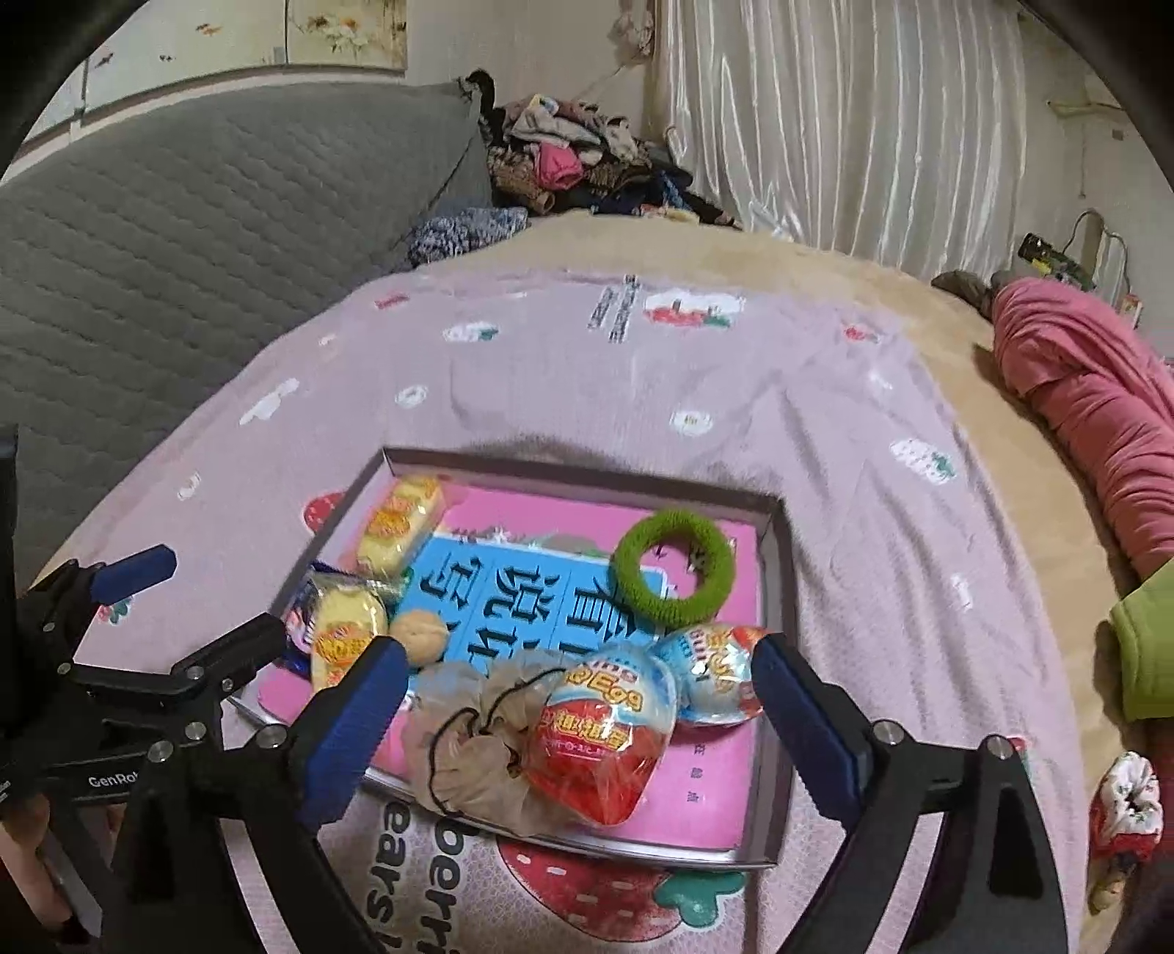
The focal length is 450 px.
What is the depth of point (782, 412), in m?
0.378
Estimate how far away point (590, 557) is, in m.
0.289
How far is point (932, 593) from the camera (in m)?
0.244
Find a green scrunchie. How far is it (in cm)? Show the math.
Location: (670, 525)
Endpoints: (621, 539), (728, 595)
Size in pixels = √((728 - 621)² + (595 - 539)²) = 121 px
Physical size ≈ 7.2 cm
Distance from the camera = focal length · physical size / size in pixels = 450 · 7.2 / 121 = 26.8 cm
